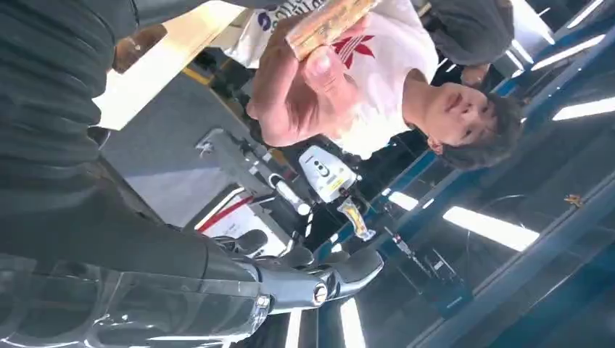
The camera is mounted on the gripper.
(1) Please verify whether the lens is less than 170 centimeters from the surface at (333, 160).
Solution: no
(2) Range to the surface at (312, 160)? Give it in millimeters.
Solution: 2124 millimeters
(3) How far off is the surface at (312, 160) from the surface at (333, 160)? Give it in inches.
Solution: 5.7 inches
